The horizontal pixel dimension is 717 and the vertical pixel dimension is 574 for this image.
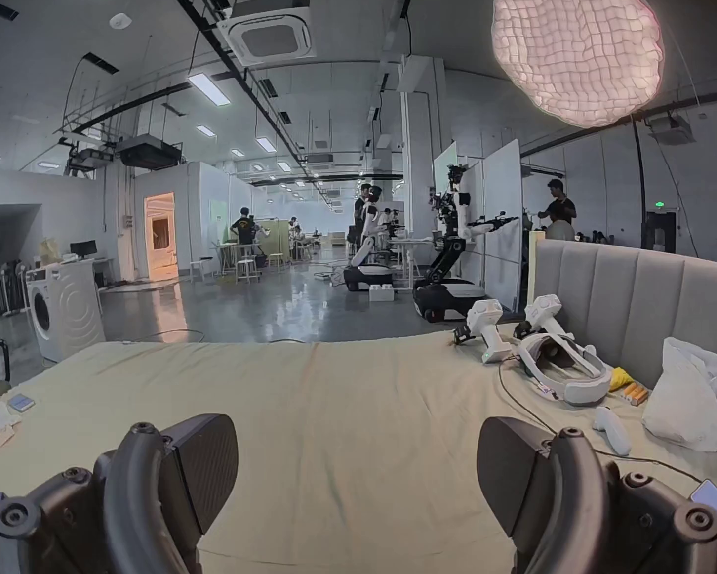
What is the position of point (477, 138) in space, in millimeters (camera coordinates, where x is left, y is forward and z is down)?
(-2974, 6024, -3743)

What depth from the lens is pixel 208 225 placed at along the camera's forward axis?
629.1 cm

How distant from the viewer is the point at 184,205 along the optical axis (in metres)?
5.968

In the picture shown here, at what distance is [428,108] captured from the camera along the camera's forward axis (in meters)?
5.279

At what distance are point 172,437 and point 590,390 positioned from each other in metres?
0.726

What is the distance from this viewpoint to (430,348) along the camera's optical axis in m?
0.913

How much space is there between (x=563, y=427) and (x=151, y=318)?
4.221m

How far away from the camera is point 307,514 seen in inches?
12.33

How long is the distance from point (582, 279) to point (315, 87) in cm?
723.0

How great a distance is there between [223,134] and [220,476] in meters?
8.099

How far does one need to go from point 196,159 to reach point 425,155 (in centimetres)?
586.2

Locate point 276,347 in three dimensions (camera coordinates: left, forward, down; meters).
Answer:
(0.290, 0.952, 0.214)

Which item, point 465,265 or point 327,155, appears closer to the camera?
point 465,265

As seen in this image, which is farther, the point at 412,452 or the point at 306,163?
the point at 306,163

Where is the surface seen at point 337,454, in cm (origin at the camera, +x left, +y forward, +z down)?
(3.9, 44.6, 30.1)

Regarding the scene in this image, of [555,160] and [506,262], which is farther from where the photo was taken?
[555,160]

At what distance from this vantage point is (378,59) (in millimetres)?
4870

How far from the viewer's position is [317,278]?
208.97 inches

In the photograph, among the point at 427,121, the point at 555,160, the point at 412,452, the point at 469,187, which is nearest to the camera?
the point at 412,452

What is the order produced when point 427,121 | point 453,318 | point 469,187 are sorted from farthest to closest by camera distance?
1. point 427,121
2. point 469,187
3. point 453,318

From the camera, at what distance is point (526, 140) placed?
5955 millimetres

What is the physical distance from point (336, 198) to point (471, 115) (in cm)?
413.3

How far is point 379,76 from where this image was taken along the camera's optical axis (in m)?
5.061
